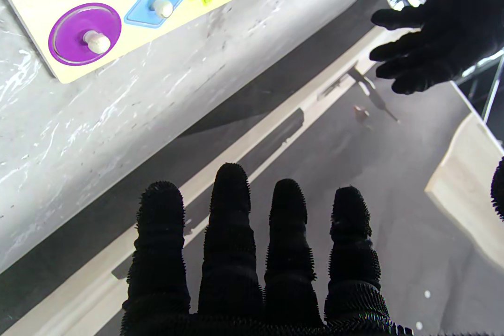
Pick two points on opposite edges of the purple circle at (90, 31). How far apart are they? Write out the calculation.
Physical size ≈ 4.8 cm
Edges: (50, 51), (119, 17)
Apparent size = √((119 − 50)² + (51 − 17)²) = 77 px
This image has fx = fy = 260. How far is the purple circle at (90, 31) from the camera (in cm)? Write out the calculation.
Depth = focal length × physical size ÷ apparent size = 260 × 4.8 ÷ 77 = 16.2 cm
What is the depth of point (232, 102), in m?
0.588
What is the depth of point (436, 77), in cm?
24.2
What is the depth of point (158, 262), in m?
0.086
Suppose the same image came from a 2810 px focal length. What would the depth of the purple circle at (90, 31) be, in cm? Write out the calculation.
Depth = focal length × physical size ÷ apparent size = 2810 × 4.8 ÷ 77 = 175.2 cm
